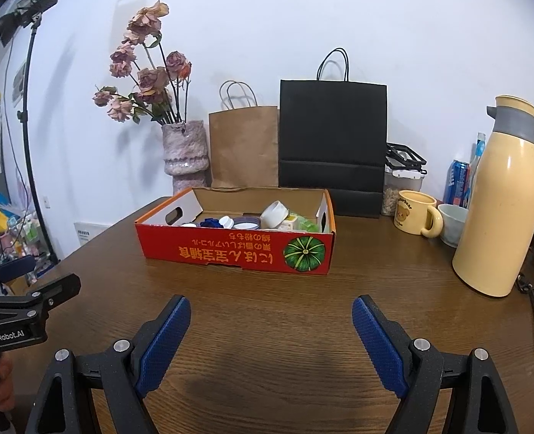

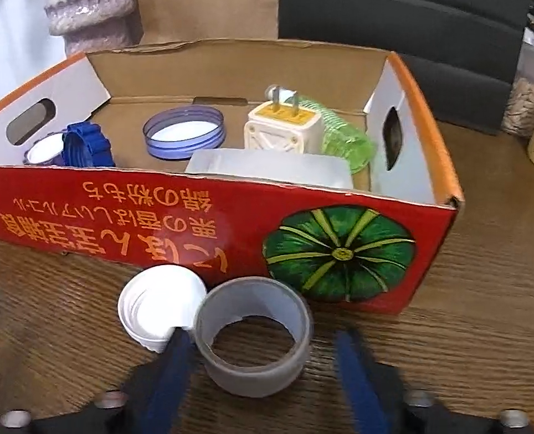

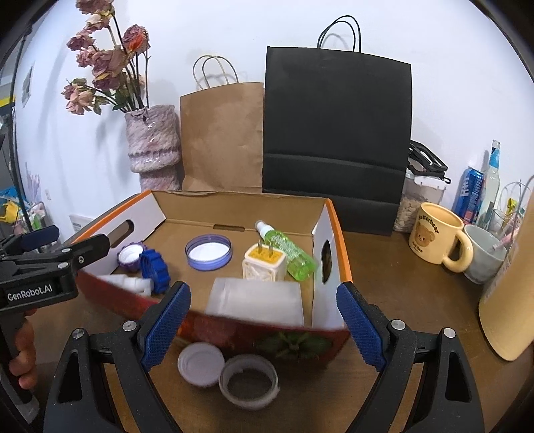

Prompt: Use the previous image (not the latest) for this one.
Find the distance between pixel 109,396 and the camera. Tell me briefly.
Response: Estimated at 6.9 centimeters.

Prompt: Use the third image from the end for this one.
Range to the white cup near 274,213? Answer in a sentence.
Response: It's roughly 39.9 centimeters from the lens.

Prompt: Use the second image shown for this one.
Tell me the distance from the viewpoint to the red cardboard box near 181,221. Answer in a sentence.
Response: It's 13.2 centimeters away.

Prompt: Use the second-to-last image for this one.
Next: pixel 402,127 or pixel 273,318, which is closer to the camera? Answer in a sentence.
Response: The nearer one is pixel 273,318.

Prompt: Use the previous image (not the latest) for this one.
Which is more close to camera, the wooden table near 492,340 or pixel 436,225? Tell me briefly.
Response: Pixel 436,225, by the look of it.

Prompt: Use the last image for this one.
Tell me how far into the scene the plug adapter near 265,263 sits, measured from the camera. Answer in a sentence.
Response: It's 20.2 centimeters away.

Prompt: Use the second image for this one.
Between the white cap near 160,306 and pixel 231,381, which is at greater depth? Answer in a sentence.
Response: The white cap near 160,306, it's more distant.

